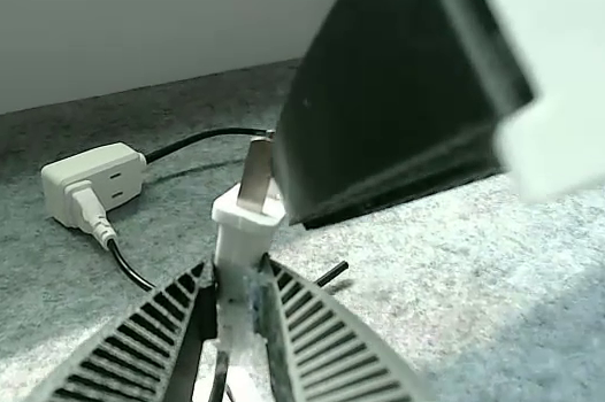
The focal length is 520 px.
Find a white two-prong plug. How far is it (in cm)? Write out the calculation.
Pixel: (89, 183)
Endpoints: (65, 226), (112, 144)
Size in pixels = sqrt((112 - 65)**2 + (226 - 144)**2) = 95 px
Physical size ~ 5.0 cm
Depth = focal length * physical size / size in pixels = 520 * 5.0 / 95 = 27.4 cm
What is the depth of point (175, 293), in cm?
11.7
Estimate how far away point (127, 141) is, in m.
0.339
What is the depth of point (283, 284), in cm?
11.9
